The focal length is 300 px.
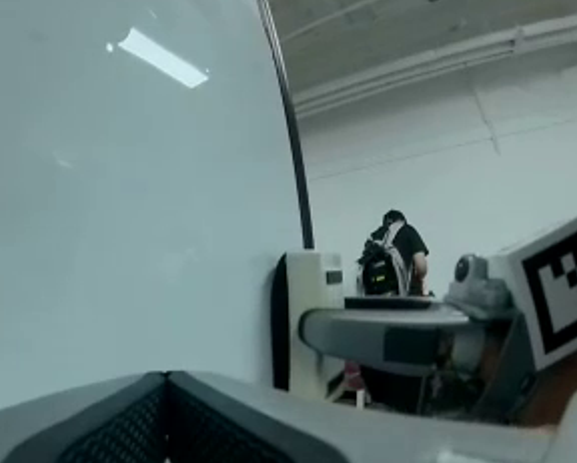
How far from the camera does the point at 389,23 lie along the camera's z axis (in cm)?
243.5

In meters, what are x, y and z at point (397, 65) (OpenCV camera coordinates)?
(1.078, -1.450, 2.706)

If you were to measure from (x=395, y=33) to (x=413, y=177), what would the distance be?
126.4cm

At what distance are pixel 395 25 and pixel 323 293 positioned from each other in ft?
9.889

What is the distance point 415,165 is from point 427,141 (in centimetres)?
24.9

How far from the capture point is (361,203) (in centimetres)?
302.0

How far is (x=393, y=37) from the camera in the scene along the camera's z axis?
2.566m

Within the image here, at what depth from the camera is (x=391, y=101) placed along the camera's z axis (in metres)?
2.936

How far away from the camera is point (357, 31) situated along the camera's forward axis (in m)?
2.458

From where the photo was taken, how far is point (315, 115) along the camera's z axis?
3.113 meters

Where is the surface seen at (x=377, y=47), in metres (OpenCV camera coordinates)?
(0.902, -1.596, 2.628)

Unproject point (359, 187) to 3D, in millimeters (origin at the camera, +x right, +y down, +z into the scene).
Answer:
(676, -406, 3026)

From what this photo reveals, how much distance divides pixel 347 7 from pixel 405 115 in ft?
3.652

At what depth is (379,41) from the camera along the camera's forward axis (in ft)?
8.454

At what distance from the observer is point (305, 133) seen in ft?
10.355

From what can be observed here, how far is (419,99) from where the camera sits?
288.9 centimetres
